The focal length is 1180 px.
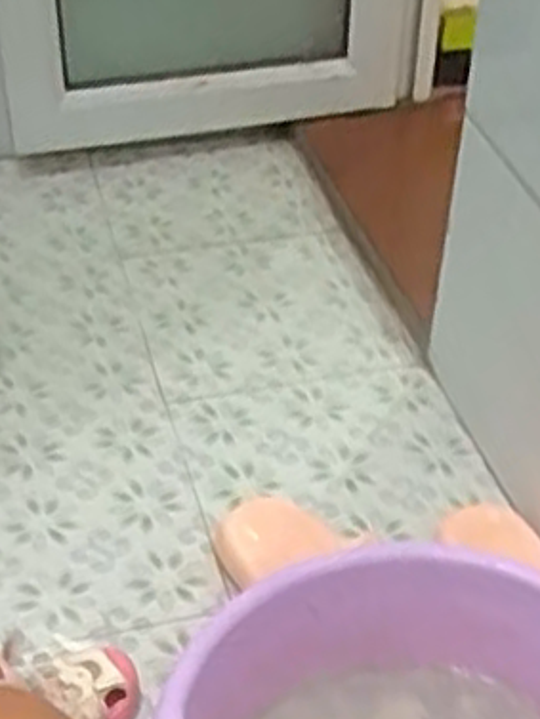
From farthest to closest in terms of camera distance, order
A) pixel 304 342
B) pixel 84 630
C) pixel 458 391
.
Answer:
pixel 304 342, pixel 458 391, pixel 84 630

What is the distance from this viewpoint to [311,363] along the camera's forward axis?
1.337m

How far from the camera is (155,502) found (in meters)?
1.148

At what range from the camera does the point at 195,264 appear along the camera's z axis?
148.4 centimetres

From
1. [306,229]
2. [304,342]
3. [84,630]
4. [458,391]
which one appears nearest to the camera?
[84,630]

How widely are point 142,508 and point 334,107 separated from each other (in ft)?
2.439

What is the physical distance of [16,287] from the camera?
1.503m

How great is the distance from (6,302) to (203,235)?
0.894 feet

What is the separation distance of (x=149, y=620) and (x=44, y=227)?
698 mm

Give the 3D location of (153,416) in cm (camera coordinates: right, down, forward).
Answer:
(-12.5, 6.2, 127.6)

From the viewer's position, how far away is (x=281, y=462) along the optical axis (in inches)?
47.71

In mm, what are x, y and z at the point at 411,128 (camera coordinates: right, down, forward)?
(200, -323, 1706)

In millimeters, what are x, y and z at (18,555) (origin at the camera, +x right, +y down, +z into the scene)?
(-242, 188, 1125)

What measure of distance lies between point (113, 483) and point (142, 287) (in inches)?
12.95

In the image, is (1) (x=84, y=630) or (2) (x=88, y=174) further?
(2) (x=88, y=174)

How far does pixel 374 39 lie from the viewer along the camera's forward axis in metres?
1.735

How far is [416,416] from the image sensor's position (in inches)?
49.87

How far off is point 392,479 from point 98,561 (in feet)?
0.999

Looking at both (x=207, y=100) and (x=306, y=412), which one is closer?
(x=306, y=412)

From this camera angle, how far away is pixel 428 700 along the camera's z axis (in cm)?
86.5

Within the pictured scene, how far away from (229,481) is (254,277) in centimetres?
35.2

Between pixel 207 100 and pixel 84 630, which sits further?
pixel 207 100

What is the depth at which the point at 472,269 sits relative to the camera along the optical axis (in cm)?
125.7
